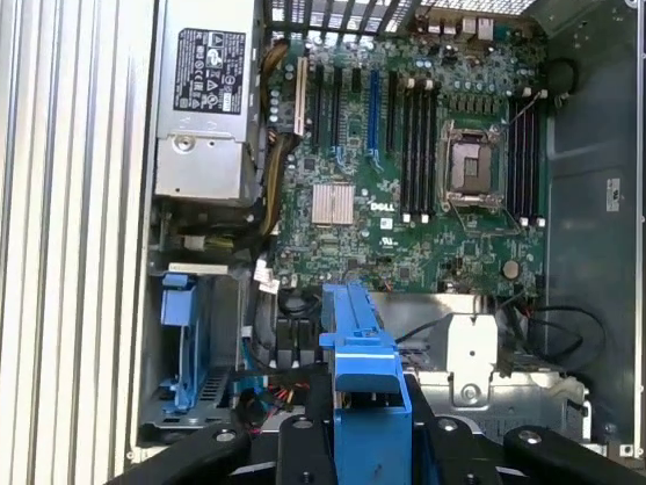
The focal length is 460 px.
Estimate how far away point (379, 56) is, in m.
0.514
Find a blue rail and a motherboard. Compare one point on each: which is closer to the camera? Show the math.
Blue rail: at (365, 391), depth ≈ 10.5 cm
Motherboard: at (411, 160), depth ≈ 51.0 cm
Comparison: 10.5 < 51.0
Closer: blue rail
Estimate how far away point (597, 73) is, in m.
0.445
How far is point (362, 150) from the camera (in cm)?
50.6
